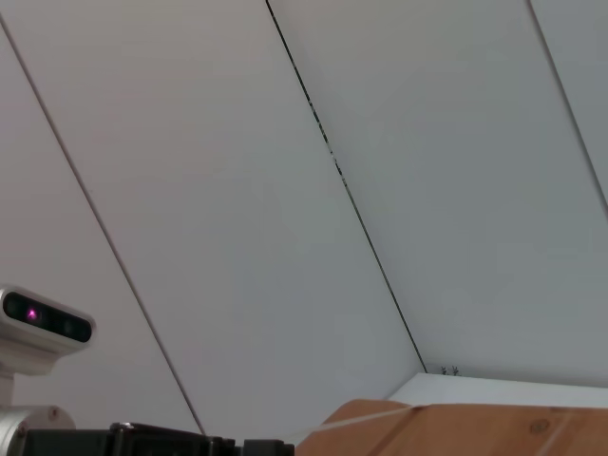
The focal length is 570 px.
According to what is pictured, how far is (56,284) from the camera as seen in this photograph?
68.5 cm

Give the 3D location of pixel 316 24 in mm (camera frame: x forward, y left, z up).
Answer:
(861, -9, 306)

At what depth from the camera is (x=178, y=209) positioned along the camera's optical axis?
783 mm

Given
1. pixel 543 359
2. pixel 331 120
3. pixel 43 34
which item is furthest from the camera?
pixel 331 120

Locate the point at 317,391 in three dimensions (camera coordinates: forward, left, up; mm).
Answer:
(905, -11, -255)

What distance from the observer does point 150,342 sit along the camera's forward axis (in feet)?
2.448

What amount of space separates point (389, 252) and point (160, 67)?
0.460 m

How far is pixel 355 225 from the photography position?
3.190 feet

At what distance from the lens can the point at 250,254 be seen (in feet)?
2.773

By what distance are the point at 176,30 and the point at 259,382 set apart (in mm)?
513

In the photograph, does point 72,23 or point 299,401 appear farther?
point 299,401

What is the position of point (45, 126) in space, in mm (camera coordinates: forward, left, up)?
(693, 317, 123)

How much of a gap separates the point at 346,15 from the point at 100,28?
1.076 ft

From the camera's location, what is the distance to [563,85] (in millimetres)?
612

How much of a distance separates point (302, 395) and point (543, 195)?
0.460 m

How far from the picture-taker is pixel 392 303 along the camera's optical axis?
1010mm

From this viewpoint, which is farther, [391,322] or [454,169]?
[391,322]

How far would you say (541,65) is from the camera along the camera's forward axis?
0.620m

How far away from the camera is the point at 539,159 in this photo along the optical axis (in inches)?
26.34

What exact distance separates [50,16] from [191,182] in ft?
0.863

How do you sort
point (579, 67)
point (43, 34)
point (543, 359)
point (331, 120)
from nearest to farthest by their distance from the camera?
point (579, 67), point (43, 34), point (543, 359), point (331, 120)

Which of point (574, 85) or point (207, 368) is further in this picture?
point (207, 368)

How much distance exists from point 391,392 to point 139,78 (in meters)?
0.654
